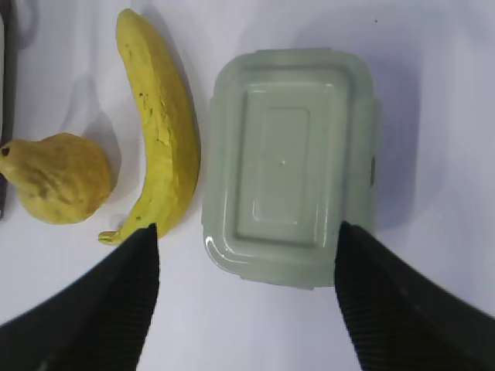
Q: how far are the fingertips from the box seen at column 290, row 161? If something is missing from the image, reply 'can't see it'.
Around 4.6 inches.

